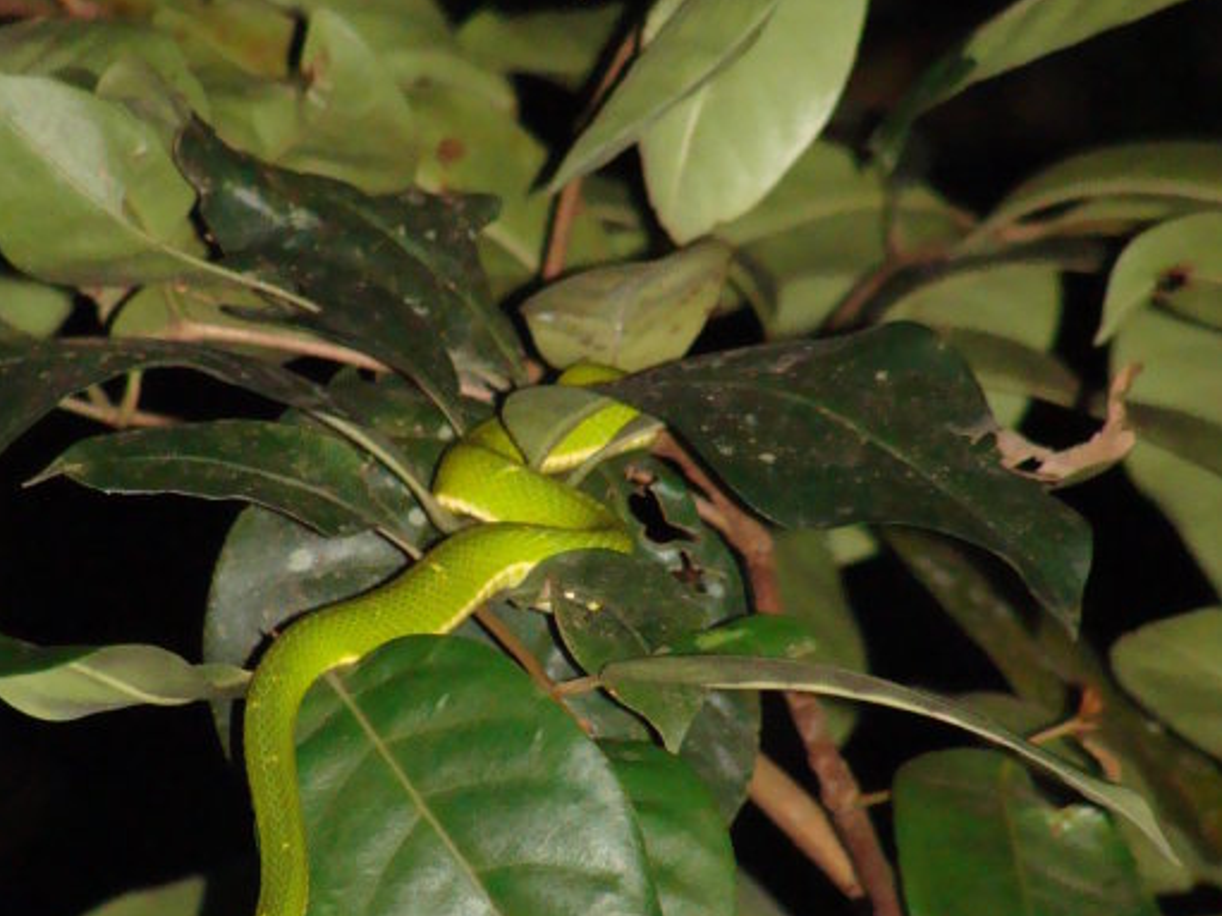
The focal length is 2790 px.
In this image, the depth of the large dark green leaf at x=486, y=888 is roughly 54.1 cm.
